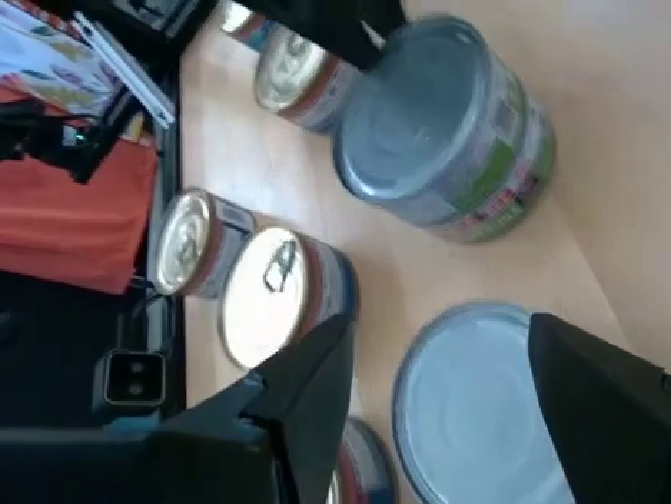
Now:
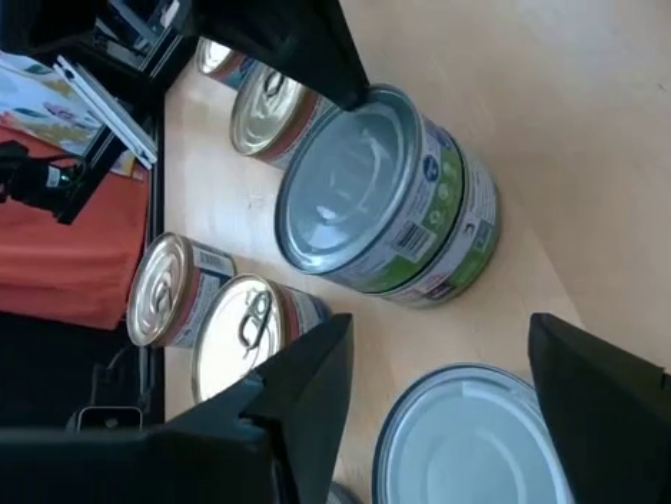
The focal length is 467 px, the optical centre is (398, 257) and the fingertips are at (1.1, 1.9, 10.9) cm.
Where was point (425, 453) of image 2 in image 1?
[443, 388]
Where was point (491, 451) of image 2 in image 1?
[509, 385]
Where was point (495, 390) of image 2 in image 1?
[518, 325]
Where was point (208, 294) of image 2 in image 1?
[231, 246]
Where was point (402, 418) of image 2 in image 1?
[420, 355]
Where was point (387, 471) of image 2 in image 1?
[405, 405]
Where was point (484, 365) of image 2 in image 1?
[508, 303]
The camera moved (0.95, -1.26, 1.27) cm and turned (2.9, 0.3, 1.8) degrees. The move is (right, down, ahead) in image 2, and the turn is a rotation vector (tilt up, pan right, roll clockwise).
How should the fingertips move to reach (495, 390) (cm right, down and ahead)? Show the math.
Match in image 1: (518, 325)
Lens distortion: small
Corrected for the turn = (518, 325) rotated by (-2.9, -0.3, -1.8) degrees = (519, 345)
Parallax in y = 345 − 390 = -45 px
Pixels from centre = 345 − 257 = 88 px
Depth = (focal length × move down − pixels from centre × move ahead) / parallax = (467 × (-1.26) − 88 × 1.27) / (-45) = (-588.42 − 111.76) / (-45) = -700.18 / (-45) = 15.6 cm
Right of the camera = (x − centre x) × depth / focal length = (495 − 398) × 15.6 / 467 = 3.2 cm
Down from the camera = (y − centre y) × depth / focal length = (390 − 257) × 15.6 / 467 = 4.4 cm
From the fingertips = (right, down, depth) − fingertips = (3.2, 4.4, 15.6) − (1.1, 1.9, 10.9) = (2.1, 2.5, 4.7) cm
Between the fingers? no
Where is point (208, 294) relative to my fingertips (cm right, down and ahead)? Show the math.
Match in image 1: (231, 246)
Lens distortion: small
Corrected for the turn = (231, 246) rotated by (-2.9, -0.3, -1.8) degrees = (228, 275)
Parallax in x = 228 − 208 = 20 px
Pixels from centre = 228 − 398 = -170 px
Depth = (focal length × move right − pixels from centre × move ahead) / parallax = (467 × 0.95 − (-170) × 1.27) / 20 = (443.65 − (-215.9)) / 20 = 659.55 / 20 = 33.0 cm
Right of the camera = (x − centre x) × depth / focal length = (208 − 398) × 33.0 / 467 = -13.4 cm
Down from the camera = (y − centre y) × depth / focal length = (294 − 257) × 33.0 / 467 = 2.6 cm
From the fingertips = (right, down, depth) − fingertips = (-13.4, 2.6, 33.0) − (1.1, 1.9, 10.9) = (-14.5, 0.7, 22.1) cm
Between the fingers? no
